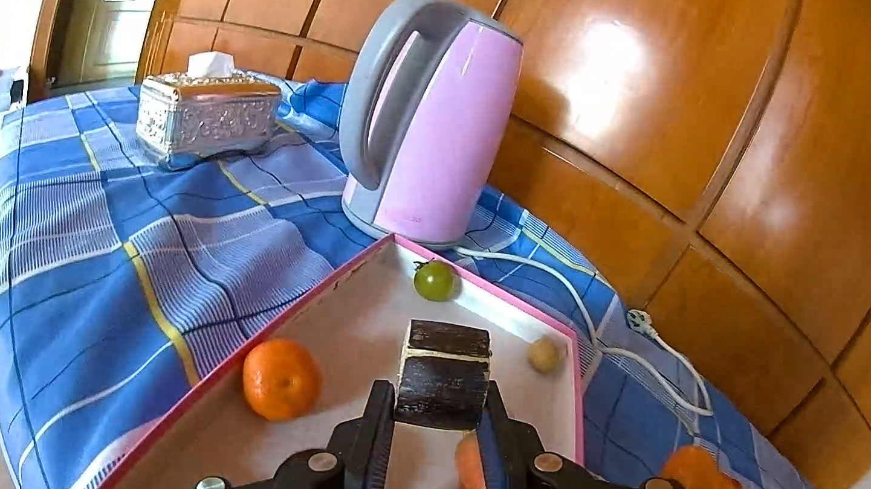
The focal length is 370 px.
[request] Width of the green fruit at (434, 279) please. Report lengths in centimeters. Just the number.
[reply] 3.4
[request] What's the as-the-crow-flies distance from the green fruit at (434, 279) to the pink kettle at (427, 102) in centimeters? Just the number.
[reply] 15.5
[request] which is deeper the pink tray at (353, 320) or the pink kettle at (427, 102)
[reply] pink kettle
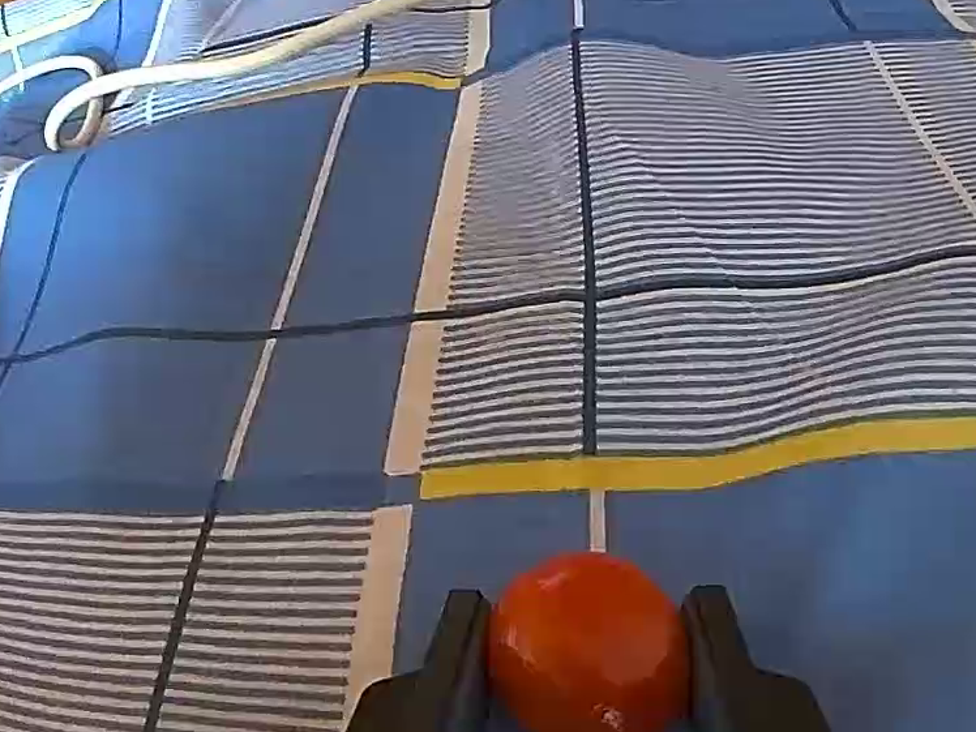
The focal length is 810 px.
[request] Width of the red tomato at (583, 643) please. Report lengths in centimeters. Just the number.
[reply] 3.0
